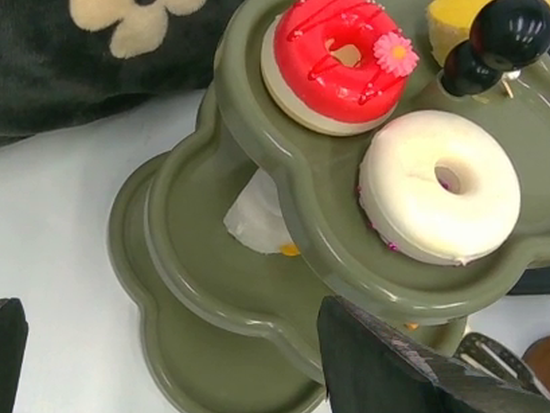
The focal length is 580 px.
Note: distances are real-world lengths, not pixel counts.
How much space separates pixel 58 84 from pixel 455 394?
1.198 feet

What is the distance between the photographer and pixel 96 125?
1.693 feet

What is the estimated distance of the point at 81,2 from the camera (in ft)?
1.142

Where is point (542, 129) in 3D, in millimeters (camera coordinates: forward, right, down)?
(322, 133, -38)

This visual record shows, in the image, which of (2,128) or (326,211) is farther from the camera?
(2,128)

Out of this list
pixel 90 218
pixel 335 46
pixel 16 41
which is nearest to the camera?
pixel 335 46

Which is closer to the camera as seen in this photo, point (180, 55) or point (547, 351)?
point (180, 55)

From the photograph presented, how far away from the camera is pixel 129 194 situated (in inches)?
19.02

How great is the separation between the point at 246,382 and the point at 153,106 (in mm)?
265

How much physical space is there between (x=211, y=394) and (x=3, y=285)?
186 millimetres

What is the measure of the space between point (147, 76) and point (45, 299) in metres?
0.192

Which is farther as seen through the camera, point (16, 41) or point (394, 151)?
point (16, 41)

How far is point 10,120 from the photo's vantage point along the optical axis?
393 millimetres

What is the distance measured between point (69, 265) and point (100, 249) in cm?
2.9

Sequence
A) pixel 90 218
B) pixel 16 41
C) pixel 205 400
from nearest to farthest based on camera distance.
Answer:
pixel 16 41
pixel 205 400
pixel 90 218

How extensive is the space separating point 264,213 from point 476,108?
4.67 inches

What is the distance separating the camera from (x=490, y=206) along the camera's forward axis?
0.256m

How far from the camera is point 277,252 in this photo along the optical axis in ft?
1.183

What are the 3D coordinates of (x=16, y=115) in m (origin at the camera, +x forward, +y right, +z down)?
(0.390, -0.182, -0.065)

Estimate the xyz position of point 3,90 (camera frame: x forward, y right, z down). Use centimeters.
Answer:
(36.2, -17.8, -7.7)

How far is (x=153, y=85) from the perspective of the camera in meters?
0.455

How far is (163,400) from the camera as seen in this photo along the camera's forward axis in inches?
17.19

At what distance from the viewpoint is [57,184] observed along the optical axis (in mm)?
481
